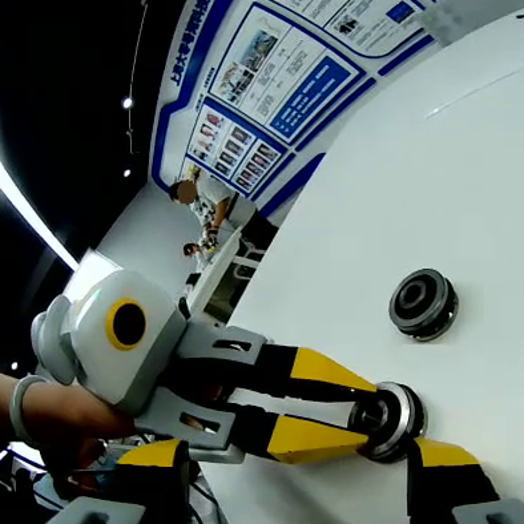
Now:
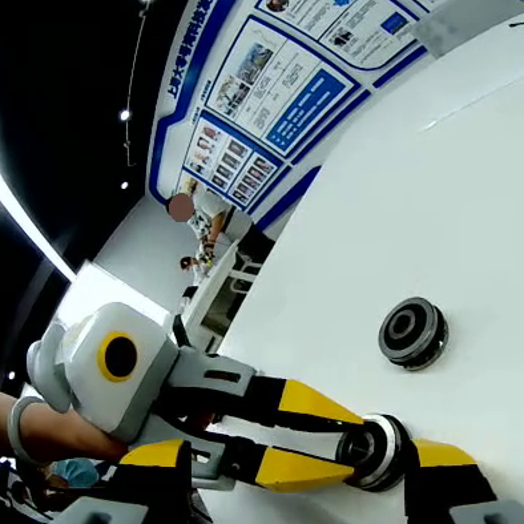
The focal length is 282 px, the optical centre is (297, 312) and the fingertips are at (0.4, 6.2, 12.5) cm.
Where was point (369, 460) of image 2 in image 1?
[382, 428]
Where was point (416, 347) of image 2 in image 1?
[427, 317]
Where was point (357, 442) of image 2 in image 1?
[369, 410]
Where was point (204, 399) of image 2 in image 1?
[213, 370]
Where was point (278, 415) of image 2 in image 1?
[290, 384]
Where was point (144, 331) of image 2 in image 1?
[153, 298]
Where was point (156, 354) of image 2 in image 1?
[165, 322]
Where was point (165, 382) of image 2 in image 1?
[173, 353]
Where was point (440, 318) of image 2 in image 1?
[450, 290]
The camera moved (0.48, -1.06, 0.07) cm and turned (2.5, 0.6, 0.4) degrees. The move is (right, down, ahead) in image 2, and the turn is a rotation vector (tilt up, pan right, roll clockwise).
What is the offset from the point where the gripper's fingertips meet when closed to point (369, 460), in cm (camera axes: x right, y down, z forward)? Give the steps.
Same point in image 1: (382, 428)
Lens distortion: too large to triangulate
Depth ≈ 12.1 cm
Right of the camera ≈ 3.5 cm
Down from the camera ≈ 7.2 cm
From the fingertips = (right, down, depth) − fingertips = (3.5, 7.2, 12.1) − (0.4, 6.2, 12.5) = (3.1, 1.0, -0.4) cm
If I closed now, would that point be between the fingertips? maybe
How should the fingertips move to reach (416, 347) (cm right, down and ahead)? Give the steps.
Same point in image 1: (427, 317)
Lens distortion: too large to triangulate
Depth ≈ 14.1 cm
Right of the camera ≈ 6.4 cm
Down from the camera ≈ 1.9 cm
From the fingertips = (right, down, depth) − fingertips = (6.4, 1.9, 14.1) − (0.4, 6.2, 12.5) = (6.0, -4.3, 1.6) cm
If I closed now, would that point be between the fingertips? no
